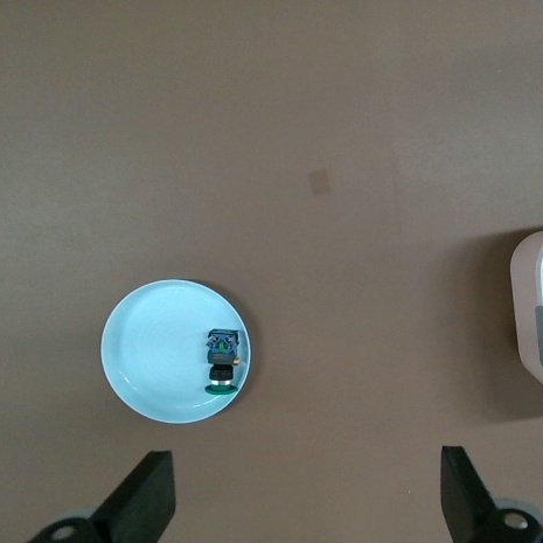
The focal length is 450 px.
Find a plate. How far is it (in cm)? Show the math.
Position in the image: (154, 338)
Edge pixels: (102, 351), (250, 351)
Apparent size = 250 - 102 = 148 px
Actual size ≈ 18.5 cm
Distance = focal length * actual size / apparent size = 450 * 18.5 / 148 = 56.2 cm
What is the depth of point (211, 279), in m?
0.578
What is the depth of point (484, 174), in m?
0.579
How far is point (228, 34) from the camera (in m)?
0.547
